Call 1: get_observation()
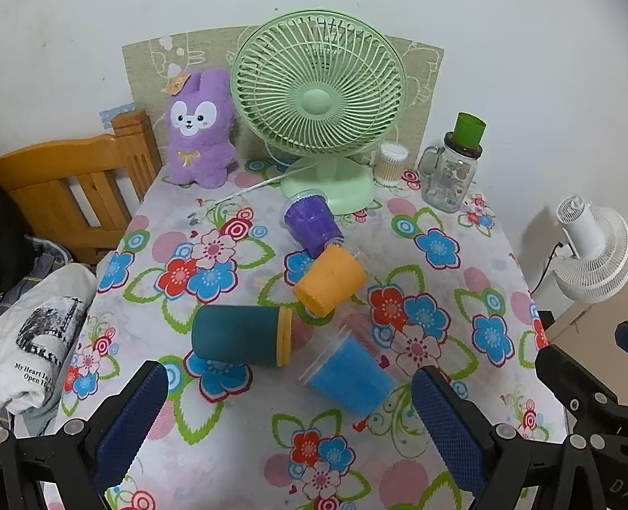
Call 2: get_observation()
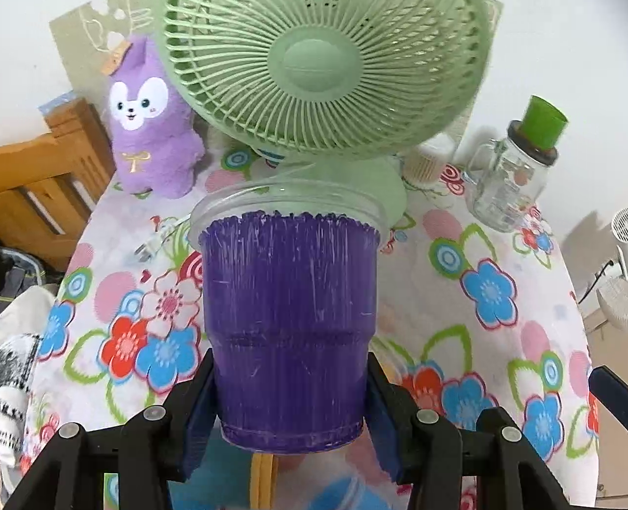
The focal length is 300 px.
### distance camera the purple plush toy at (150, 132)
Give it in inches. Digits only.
11.8

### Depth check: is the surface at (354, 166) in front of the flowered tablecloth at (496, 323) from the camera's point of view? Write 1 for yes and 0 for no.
0

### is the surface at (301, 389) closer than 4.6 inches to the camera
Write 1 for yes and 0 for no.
1

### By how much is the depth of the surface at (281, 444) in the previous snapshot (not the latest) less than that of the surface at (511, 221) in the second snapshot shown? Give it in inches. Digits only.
2.7

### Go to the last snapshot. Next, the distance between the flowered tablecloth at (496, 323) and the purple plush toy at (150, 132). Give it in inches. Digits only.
18.1

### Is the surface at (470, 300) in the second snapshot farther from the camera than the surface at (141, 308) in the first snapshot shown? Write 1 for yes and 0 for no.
0

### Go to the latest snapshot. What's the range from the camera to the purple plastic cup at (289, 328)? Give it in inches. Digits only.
3.3

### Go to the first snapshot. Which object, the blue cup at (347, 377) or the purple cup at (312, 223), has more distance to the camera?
purple cup

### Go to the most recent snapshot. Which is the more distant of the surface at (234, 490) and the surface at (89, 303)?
surface at (89, 303)

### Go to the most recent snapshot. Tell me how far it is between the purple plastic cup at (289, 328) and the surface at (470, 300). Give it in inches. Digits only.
11.7

